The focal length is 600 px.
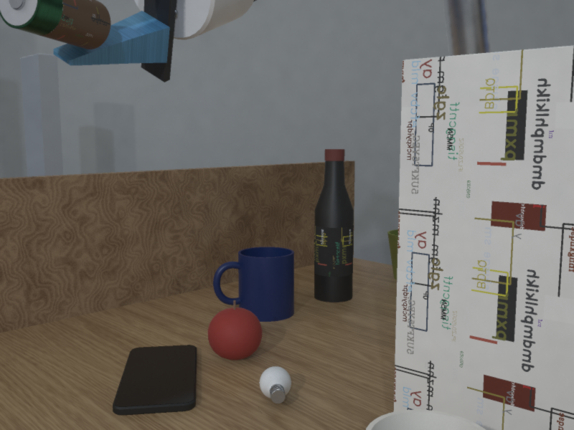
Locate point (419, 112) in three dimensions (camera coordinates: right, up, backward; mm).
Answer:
(92, 71, -416)

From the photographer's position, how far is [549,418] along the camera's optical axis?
382 millimetres

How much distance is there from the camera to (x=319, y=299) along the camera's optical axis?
918 millimetres

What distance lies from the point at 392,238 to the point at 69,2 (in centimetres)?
80.7

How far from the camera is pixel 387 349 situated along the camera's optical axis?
28.04 inches

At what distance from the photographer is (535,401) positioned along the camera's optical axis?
387 mm

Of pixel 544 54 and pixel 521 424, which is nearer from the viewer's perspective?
pixel 544 54

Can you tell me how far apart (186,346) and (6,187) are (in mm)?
311

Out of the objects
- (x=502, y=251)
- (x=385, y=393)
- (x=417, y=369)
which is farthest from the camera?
(x=385, y=393)

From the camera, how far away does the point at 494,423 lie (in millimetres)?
406

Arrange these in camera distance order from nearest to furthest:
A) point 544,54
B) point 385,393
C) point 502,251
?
1. point 544,54
2. point 502,251
3. point 385,393

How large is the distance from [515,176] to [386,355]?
0.367 meters

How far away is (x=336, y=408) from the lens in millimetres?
561

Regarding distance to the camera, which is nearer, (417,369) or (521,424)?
(521,424)

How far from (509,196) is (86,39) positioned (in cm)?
26.9

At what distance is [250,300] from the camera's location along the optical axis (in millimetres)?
818

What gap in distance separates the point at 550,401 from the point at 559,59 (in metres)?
0.213

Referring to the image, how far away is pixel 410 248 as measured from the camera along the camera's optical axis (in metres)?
0.432

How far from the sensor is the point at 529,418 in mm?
391

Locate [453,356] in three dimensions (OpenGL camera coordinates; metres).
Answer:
(0.117, -0.100, -0.420)

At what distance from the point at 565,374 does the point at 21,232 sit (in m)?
0.663

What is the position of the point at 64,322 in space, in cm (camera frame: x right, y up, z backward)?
(-30.4, -14.6, -81.5)
